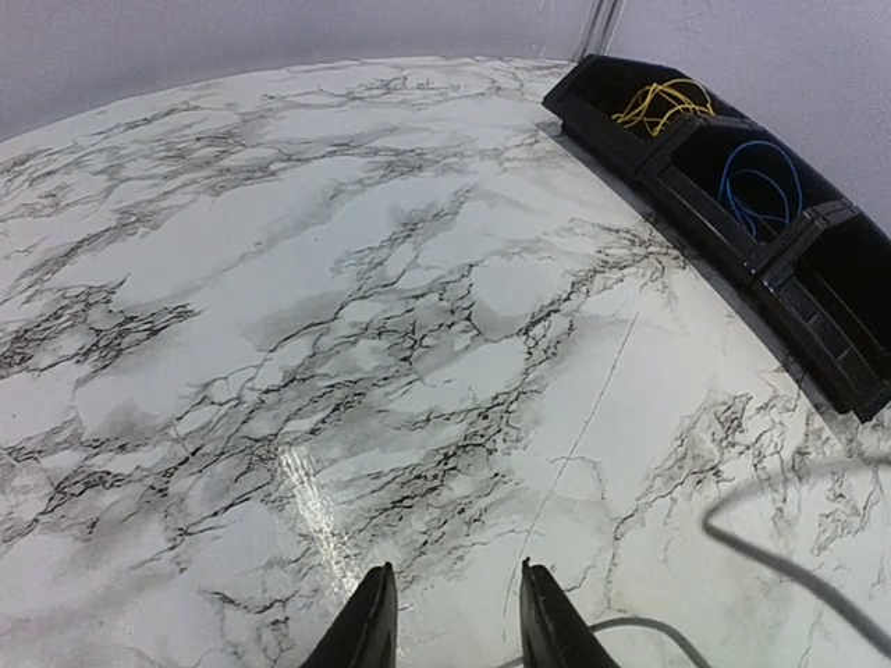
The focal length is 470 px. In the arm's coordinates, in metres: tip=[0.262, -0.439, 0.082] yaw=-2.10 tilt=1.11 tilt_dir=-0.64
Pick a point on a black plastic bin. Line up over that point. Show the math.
Black plastic bin: pixel (599, 89)
Spot straight below the gripper: (418, 615)
Gap right in the picture ≈ 0.145 m
Gap up in the picture ≈ 0.408 m
Picture right, in the arm's axes = (cos(yaw), sin(yaw)) = (cos(-2.10), sin(-2.10)) = (-0.505, -0.863)
Picture up, in the arm's axes = (-sin(yaw), cos(yaw)) = (0.863, -0.505)
Move = gap right × picture right + gap up × picture up = 0.145 × (-0.505, -0.863) + 0.408 × (0.863, -0.505) = (0.279, -0.331) m
New position = tip + move = (0.262, -0.439) + (0.279, -0.331) = (0.541, -0.770) m
Distance to move = √(0.279² + (-0.331)²) = 0.433 m
Lined up before the move (within 0.02 m)? 0.433 ≥ 0.02, so no
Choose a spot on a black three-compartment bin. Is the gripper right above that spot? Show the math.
Black three-compartment bin: pixel (794, 228)
Spot straight below the gripper: (418, 615)
Gap right in the picture ≈ 0.230 m
Gap up in the picture ≈ 0.197 m
Picture right, in the arm's axes = (cos(yaw), sin(yaw)) = (cos(-2.10), sin(-2.10)) = (-0.505, -0.863)
Picture up, in the arm's axes = (-sin(yaw), cos(yaw)) = (0.863, -0.505)
Move = gap right × picture right + gap up × picture up = 0.230 × (-0.505, -0.863) + 0.197 × (0.863, -0.505) = (0.054, -0.298) m
New position = tip + move = (0.262, -0.439) + (0.054, -0.298) = (0.316, -0.737) m
Distance to move = √(0.054² + (-0.298)²) = 0.303 m
Lined up (within 0.02 m)? 0.303 ≥ 0.02, so no
